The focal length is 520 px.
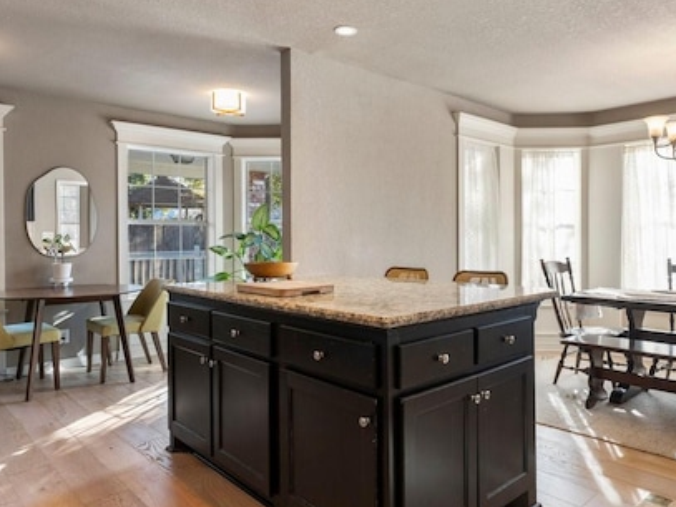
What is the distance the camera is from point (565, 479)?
2.55 metres

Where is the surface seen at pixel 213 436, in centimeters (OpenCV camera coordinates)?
(-60, 88, 260)

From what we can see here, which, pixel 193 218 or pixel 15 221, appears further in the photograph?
pixel 193 218

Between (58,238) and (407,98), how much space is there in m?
3.40

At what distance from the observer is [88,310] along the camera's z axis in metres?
5.19

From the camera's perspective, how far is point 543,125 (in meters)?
5.43

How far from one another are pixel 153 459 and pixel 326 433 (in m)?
1.45

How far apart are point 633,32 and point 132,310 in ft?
15.0

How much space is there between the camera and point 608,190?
17.2ft

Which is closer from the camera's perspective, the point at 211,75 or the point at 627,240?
the point at 211,75

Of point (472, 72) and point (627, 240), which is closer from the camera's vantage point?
point (472, 72)

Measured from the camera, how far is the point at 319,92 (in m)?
3.71

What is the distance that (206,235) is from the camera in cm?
595

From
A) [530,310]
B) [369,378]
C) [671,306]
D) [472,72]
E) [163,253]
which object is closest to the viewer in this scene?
[369,378]

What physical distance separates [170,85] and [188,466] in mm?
3121

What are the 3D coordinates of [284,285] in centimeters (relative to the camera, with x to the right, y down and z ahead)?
(-24, 14, 242)

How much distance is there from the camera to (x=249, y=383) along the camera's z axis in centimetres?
230

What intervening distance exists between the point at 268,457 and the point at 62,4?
2611mm

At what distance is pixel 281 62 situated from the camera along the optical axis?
364cm

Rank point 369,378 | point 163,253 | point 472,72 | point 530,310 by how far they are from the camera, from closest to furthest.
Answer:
point 369,378, point 530,310, point 472,72, point 163,253

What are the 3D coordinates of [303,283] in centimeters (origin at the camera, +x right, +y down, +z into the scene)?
(-16, 14, 254)

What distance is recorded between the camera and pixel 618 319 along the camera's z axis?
520 cm

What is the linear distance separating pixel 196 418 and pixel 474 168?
3.52 meters
